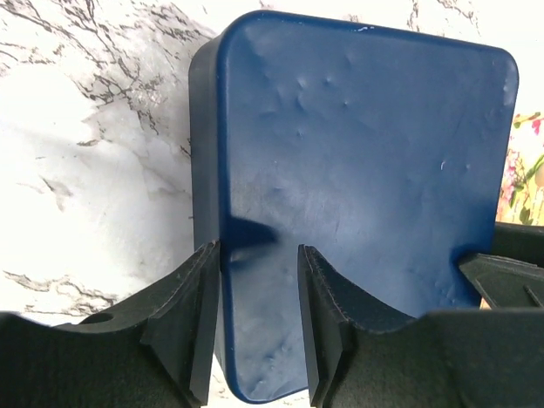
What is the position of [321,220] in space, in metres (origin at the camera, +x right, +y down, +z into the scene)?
(0.023, 0.008, 0.162)

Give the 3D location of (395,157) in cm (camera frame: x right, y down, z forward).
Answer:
(6.3, -2.4, 17.4)

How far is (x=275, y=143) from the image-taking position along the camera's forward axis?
0.474ft

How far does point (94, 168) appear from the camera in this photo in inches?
6.88

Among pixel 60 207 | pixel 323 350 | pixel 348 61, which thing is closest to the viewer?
pixel 323 350

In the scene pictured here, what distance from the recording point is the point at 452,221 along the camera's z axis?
20.2cm

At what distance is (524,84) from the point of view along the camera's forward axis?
30.5cm

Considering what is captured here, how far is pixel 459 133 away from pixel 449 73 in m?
0.03

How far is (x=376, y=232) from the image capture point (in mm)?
178

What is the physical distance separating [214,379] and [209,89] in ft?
0.66

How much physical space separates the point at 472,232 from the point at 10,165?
258 millimetres

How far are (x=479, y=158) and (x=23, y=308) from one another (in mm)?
267

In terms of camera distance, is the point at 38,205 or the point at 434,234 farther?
the point at 434,234

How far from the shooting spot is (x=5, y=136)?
15.6 centimetres

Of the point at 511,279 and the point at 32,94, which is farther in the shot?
the point at 511,279

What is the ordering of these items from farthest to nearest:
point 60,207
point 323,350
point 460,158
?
1. point 460,158
2. point 60,207
3. point 323,350

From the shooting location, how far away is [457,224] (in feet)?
0.67

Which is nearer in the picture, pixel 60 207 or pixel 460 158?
pixel 60 207

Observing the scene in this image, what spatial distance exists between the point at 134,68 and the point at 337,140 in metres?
0.11

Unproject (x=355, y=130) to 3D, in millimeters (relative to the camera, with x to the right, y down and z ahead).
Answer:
(39, -34, 160)

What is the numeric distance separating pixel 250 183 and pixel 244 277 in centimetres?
4.2

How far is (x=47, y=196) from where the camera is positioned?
0.17 metres

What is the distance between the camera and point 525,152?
326 mm
